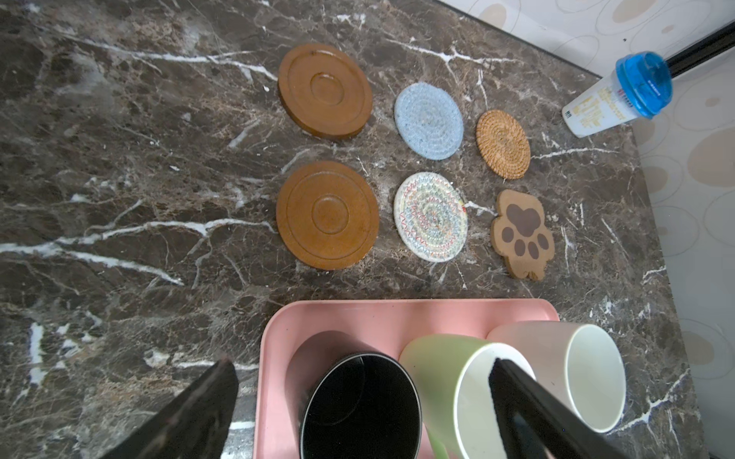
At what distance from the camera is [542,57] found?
0.492m

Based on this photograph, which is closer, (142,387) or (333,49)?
(142,387)

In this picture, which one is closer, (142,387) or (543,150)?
(142,387)

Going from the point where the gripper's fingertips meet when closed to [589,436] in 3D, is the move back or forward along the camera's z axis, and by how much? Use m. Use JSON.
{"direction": "back", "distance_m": 0.033}

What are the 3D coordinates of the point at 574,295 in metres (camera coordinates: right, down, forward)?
(0.321, 0.095, 0.393)

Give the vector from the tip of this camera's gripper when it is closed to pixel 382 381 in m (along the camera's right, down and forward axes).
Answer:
(0.015, 0.067, 0.118)

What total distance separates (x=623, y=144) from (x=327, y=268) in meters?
0.670

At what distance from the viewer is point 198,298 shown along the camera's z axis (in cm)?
22.1

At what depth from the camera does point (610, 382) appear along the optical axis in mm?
241

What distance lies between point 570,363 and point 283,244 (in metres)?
0.310

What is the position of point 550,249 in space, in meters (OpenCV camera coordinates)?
(0.277, 0.028, 0.383)

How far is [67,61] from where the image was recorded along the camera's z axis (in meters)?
0.220

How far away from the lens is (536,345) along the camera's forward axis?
0.817ft

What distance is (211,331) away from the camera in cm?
22.0

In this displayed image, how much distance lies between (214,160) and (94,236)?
0.107 metres

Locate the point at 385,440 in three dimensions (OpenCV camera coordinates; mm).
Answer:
(16, 146, 190)

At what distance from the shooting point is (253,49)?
28.2 cm

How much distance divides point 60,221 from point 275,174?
0.540 feet

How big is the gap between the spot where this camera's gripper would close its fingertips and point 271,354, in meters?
0.165

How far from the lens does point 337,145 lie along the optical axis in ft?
0.976

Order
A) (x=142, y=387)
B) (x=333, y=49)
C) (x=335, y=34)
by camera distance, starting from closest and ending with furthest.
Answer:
(x=142, y=387), (x=333, y=49), (x=335, y=34)

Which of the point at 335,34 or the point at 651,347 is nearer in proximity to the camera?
the point at 335,34

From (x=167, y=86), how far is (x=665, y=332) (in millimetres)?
813

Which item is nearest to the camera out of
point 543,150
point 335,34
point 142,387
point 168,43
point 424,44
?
point 142,387

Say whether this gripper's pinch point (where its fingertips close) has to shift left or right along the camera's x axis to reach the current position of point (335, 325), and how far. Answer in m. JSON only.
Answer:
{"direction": "left", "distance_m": 0.029}

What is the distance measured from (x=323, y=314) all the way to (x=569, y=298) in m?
0.376

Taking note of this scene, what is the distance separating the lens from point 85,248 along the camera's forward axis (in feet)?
0.659
